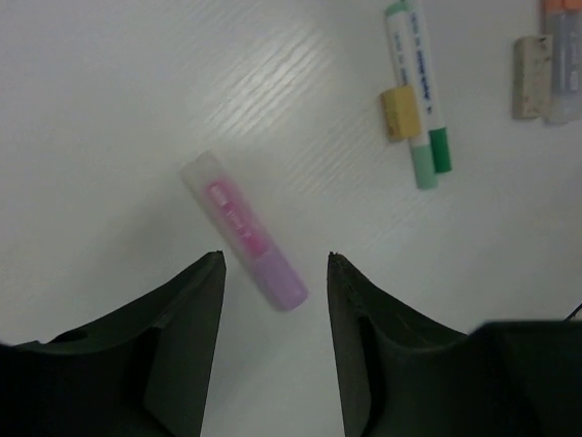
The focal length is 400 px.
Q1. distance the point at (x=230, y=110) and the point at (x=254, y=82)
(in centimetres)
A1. About 2.3 centimeters.

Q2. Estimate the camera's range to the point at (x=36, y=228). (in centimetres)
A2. That's 24.7 centimeters.

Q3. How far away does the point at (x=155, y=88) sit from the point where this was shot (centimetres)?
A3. Maybe 24.4 centimeters.

